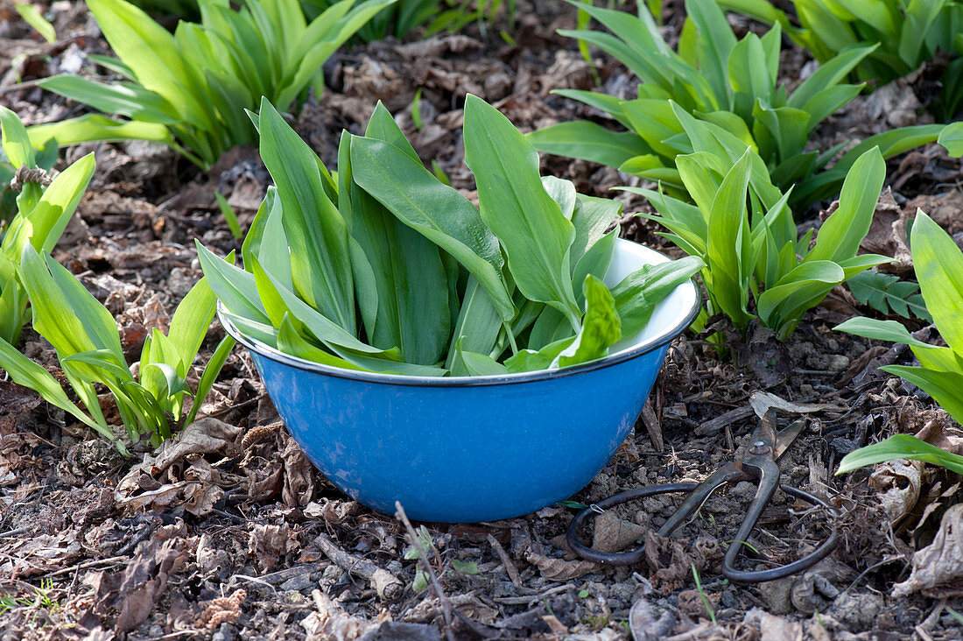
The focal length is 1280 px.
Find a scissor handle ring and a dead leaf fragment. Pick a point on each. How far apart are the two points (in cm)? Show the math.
Scissor handle ring: at (608, 504), depth ≈ 66.7 cm
Dead leaf fragment: at (182, 470), depth ≈ 71.7 cm
Offset in the image plane ≈ 23.3 cm
Depth offset = 71.7 - 66.7 = 5.0 cm
Straight-line distance = √(offset in the image plane² + depth offset²) = √(23.3² + 5.0²) = 23.8 cm
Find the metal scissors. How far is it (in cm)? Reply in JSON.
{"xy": [699, 495], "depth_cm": 65.4}
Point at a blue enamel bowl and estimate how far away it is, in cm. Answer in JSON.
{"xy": [474, 420], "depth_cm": 59.6}
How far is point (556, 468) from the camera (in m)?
0.630
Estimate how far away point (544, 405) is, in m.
0.597
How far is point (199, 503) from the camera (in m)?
0.689
